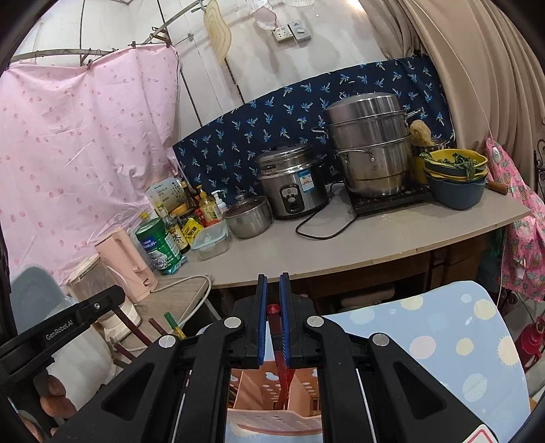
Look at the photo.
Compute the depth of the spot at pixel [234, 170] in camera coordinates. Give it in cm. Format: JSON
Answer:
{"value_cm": 108.2}
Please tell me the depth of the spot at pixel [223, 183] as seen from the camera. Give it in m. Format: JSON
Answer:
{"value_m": 1.148}
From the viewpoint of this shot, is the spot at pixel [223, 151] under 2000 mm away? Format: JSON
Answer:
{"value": true}
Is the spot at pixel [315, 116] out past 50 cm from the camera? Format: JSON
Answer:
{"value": true}
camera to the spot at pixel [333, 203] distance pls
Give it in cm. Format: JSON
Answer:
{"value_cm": 82.5}
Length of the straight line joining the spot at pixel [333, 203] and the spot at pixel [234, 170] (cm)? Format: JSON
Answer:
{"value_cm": 56.0}
